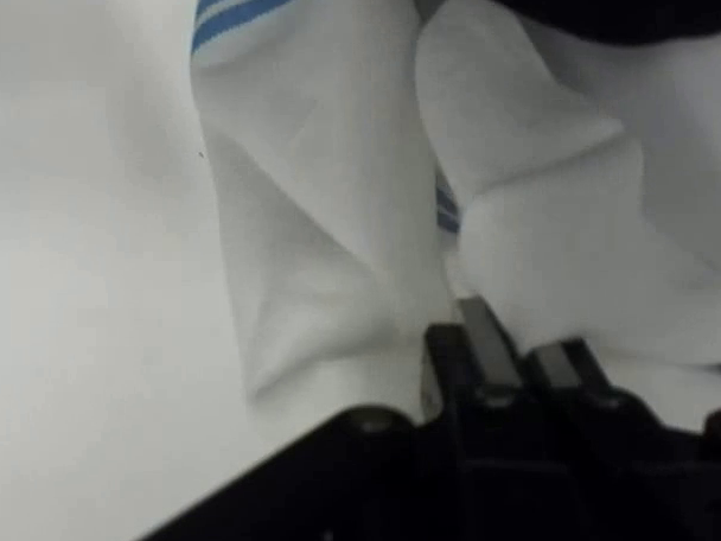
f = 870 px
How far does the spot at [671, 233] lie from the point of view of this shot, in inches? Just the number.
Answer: 18.0
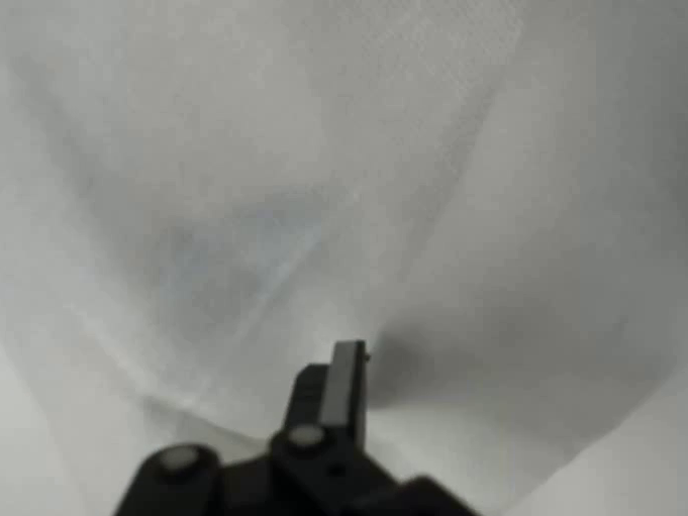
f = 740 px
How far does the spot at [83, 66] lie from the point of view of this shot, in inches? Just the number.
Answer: 6.4
